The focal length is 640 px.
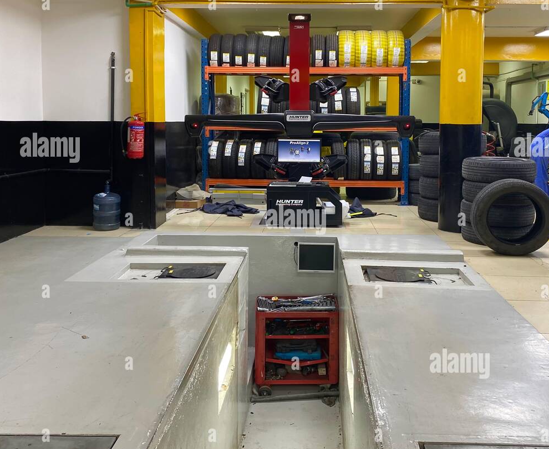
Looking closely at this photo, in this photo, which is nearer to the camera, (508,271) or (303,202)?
(508,271)

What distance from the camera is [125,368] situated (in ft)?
9.53

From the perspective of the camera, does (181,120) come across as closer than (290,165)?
No

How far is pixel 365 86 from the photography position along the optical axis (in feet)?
55.0

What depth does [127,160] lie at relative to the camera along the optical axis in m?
7.32

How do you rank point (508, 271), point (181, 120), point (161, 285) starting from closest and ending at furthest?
1. point (161, 285)
2. point (508, 271)
3. point (181, 120)

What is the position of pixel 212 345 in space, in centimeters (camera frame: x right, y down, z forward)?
(-34, 67, 355)

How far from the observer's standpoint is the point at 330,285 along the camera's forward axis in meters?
6.51

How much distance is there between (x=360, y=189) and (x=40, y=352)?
7548mm

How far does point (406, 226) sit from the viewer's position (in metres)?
7.38

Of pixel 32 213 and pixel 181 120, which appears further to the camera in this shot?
pixel 181 120

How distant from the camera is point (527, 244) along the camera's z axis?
229 inches

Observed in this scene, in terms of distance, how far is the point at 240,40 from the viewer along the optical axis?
9.11 m

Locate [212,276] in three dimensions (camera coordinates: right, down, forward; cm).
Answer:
(-46, 39, 471)

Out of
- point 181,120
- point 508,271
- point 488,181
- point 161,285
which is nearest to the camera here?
point 161,285

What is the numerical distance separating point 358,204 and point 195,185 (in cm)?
241

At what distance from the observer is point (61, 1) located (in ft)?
23.8

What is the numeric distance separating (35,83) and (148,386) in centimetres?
544

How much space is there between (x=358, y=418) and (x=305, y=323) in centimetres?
329

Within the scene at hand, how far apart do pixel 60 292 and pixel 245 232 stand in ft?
8.57

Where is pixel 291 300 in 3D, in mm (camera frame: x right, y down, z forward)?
(176, 765, 6389)

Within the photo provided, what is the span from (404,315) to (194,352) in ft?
4.39

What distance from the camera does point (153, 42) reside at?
7161 mm
